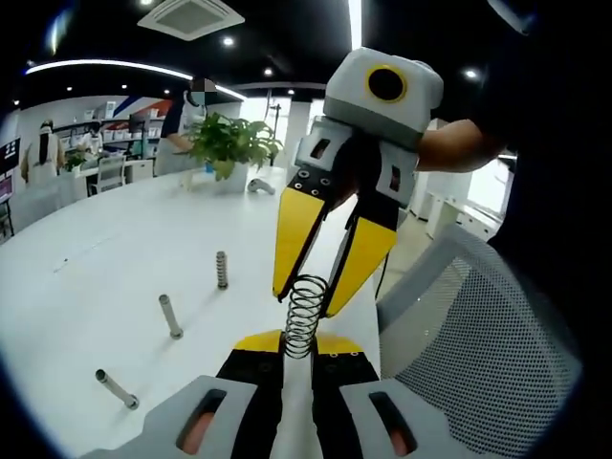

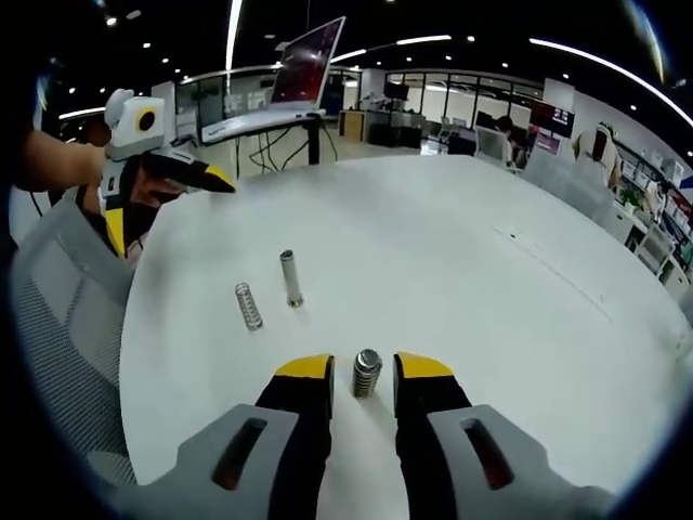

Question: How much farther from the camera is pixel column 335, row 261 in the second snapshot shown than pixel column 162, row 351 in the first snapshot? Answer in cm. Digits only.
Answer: 12.5

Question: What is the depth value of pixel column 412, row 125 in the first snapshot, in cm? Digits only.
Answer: 10.8

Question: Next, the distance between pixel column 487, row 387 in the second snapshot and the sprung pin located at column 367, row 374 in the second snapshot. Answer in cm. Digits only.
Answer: 11.9

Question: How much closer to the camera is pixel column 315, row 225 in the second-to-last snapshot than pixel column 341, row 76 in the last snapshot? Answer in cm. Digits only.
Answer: 466.7

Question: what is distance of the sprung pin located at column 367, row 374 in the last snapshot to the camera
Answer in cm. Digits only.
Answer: 11.9

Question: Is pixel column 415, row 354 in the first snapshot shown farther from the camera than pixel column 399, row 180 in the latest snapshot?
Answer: No.

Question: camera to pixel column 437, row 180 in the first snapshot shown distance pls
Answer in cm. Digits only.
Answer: 388.9

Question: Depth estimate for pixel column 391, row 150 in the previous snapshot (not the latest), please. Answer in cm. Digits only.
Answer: 12.3

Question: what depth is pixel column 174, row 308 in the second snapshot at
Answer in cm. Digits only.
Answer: 19.4

